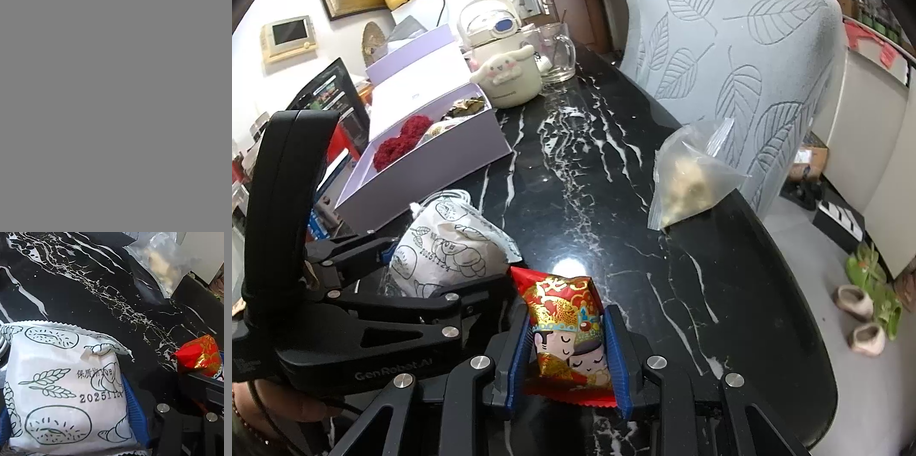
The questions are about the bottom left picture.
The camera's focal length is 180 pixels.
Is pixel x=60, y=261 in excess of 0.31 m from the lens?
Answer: no
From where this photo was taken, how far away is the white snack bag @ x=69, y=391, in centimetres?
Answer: 7.5 cm
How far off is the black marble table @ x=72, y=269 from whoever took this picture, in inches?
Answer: 6.9 in
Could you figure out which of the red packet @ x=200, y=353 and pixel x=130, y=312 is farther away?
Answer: pixel x=130, y=312
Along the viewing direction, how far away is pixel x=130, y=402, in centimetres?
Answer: 9.1 cm
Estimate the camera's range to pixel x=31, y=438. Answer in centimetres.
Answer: 6.3 cm
